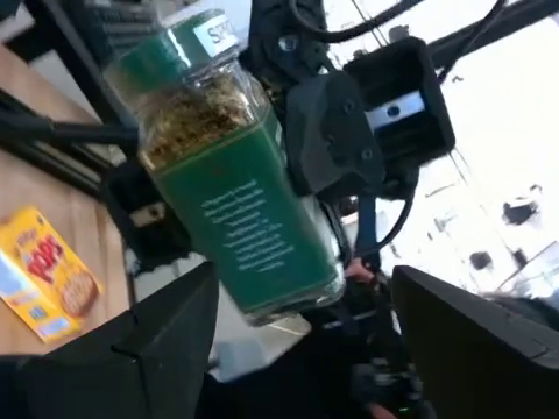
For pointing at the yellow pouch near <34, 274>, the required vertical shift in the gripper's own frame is down.
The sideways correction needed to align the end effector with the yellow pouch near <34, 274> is 24.2cm left.
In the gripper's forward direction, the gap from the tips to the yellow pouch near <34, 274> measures 22.3cm.
